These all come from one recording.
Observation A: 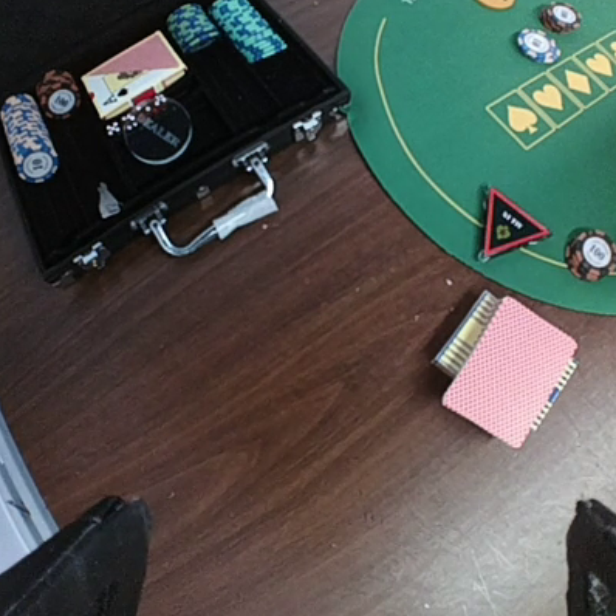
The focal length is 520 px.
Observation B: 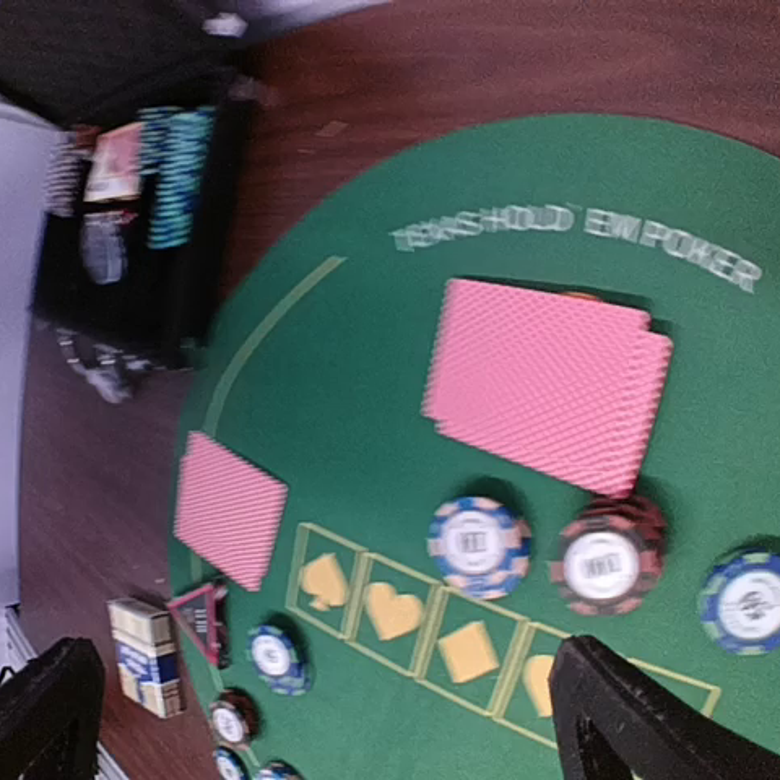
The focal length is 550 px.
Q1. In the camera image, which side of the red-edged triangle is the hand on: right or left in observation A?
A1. Left

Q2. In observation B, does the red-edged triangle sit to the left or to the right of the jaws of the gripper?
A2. Left

